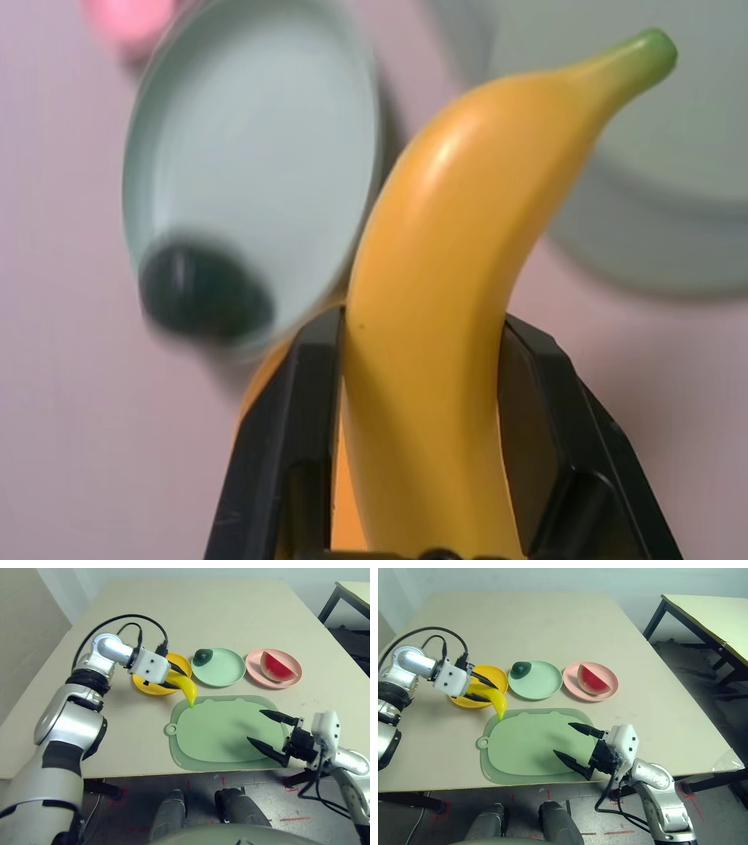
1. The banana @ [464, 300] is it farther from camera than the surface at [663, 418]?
no
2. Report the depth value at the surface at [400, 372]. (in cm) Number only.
11.1
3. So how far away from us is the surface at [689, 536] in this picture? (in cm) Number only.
16.7
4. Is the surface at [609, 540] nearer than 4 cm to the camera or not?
no
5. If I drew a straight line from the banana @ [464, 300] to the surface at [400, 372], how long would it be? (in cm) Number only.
2.0
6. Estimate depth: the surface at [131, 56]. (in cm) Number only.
37.3
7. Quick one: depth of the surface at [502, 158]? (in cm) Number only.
11.0
